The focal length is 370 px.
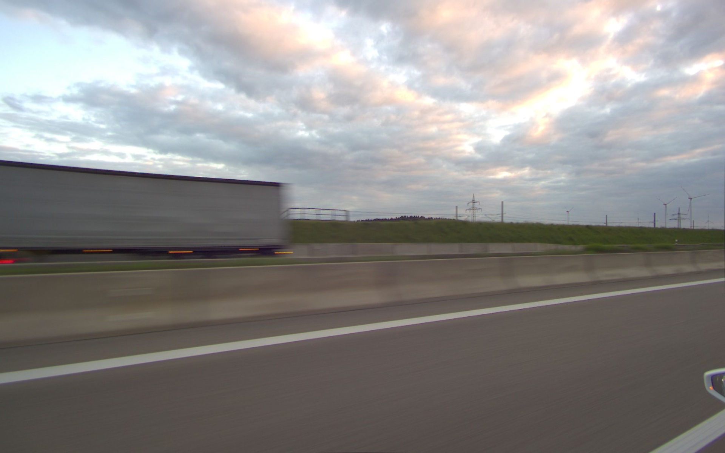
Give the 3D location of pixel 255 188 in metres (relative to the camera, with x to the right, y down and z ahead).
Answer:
(-5.25, -1.87, 17.68)

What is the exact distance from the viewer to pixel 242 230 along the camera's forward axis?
56.8ft

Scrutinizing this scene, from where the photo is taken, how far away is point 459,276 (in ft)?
27.1

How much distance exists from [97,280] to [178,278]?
0.98 metres

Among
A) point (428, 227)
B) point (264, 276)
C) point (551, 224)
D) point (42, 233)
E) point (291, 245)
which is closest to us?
point (264, 276)

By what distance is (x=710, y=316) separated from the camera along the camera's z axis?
6.53m

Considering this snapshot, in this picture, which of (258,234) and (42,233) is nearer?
(42,233)

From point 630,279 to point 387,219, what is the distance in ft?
88.4

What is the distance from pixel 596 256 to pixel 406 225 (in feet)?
86.1

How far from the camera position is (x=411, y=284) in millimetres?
7504

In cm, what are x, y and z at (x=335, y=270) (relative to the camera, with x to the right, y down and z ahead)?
(-55, 72, 681)

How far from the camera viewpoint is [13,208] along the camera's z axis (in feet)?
43.8

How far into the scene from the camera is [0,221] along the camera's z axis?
1314 cm

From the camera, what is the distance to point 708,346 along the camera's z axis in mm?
4795

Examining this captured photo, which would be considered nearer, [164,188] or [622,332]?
[622,332]

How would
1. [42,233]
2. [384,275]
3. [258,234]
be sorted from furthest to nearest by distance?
[258,234]
[42,233]
[384,275]

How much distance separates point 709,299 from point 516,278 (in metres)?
3.93

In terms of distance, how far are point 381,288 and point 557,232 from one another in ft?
157

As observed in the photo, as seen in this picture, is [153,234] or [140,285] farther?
[153,234]

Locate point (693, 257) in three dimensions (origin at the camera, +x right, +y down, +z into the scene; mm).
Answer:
(12790, 1069, 14474)

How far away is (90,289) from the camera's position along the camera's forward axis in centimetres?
497

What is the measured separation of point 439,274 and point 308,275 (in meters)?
2.97

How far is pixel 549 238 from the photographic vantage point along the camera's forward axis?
150 ft
